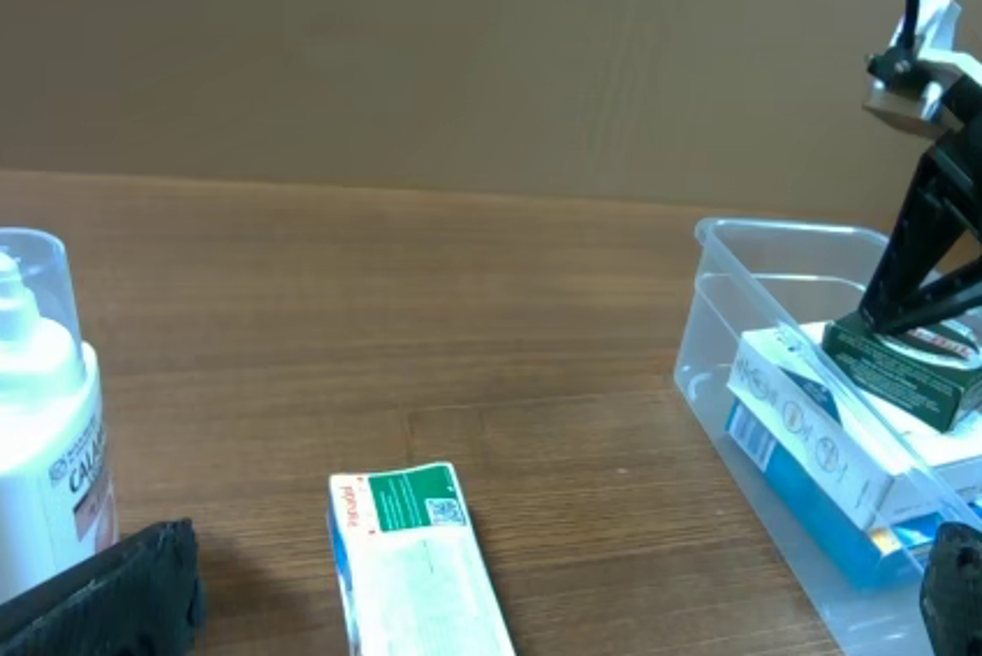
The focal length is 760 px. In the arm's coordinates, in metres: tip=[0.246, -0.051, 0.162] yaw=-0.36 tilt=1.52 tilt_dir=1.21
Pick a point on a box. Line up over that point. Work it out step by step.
Box: at (851, 455)
Where the gripper would land: below the picture
Gap right in the picture ≈ 0.137 m
Gap up in the picture ≈ 0.181 m
Picture right, in the arm's axes = (cos(yaw), sin(yaw)) = (cos(-0.36), sin(-0.36)) = (0.936, -0.352)
Picture up, in the arm's axes = (-sin(yaw), cos(yaw)) = (0.352, 0.936)
Move = gap right × picture right + gap up × picture up = 0.137 × (0.936, -0.352) + 0.181 × (0.352, 0.936) = (0.192, 0.121) m
Target = tip + move = (0.246, -0.051) + (0.192, 0.121) = (0.438, 0.070) m
Length of the move = √(0.192² + 0.121²) = 0.227 m
Lined up already (within 0.02 m)? 0.227 ≥ 0.02, so no
